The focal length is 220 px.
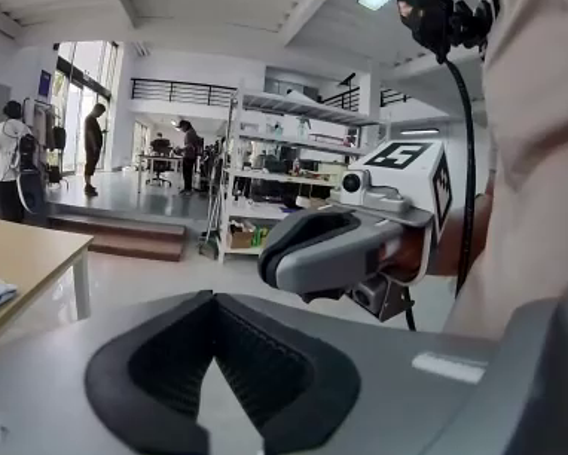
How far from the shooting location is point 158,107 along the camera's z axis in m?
3.910

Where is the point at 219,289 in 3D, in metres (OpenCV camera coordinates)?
(-0.590, 0.607, 2.094)

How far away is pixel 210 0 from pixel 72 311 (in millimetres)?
3445

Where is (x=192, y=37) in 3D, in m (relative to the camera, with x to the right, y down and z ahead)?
(-1.020, -2.429, 2.061)

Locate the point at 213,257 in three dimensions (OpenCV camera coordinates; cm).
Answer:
(-82.4, 38.5, 261.7)

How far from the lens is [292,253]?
145 mm

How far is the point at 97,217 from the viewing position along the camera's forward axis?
2.353 meters

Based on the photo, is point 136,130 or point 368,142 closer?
point 368,142

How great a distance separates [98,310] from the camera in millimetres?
1317

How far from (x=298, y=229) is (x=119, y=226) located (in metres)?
2.936

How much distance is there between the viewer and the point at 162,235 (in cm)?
248.9

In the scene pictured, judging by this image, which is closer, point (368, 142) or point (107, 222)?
point (107, 222)

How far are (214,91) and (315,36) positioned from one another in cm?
270.9

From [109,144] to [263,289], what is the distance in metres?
4.606

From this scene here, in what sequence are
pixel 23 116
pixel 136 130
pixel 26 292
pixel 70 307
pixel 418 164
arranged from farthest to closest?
pixel 136 130 > pixel 23 116 > pixel 70 307 > pixel 26 292 > pixel 418 164

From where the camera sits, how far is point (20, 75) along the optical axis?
1.308 m

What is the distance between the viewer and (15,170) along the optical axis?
3.934 ft

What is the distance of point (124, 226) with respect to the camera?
7.682 feet

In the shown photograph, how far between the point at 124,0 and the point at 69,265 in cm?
280.8

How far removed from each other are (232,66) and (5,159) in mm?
4649

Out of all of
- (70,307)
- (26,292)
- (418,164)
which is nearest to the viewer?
(418,164)

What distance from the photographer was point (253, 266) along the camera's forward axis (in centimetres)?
265.2

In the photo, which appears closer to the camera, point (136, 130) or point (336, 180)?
point (336, 180)
